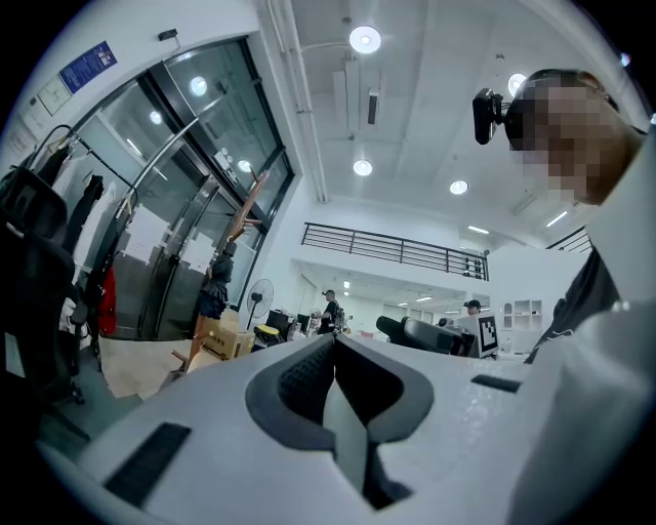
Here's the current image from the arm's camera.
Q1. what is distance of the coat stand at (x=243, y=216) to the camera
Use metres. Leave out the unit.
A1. 0.59

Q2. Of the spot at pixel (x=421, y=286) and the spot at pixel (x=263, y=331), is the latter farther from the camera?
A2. no

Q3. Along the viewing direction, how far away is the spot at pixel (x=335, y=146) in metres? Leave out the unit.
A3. 3.81

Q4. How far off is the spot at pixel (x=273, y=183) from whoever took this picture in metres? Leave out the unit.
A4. 3.39

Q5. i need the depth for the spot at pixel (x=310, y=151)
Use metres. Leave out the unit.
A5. 3.39

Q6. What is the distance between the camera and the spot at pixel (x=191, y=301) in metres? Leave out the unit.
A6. 1.79

